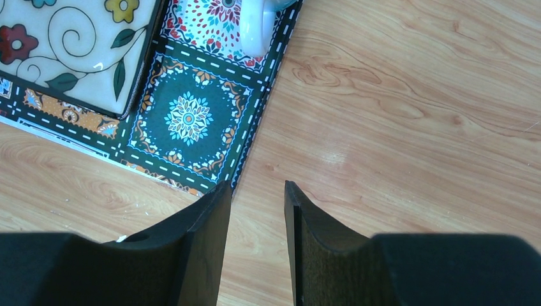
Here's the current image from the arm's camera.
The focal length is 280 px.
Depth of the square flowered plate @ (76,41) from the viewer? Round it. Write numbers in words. twenty-six centimetres
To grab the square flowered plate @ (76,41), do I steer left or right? left
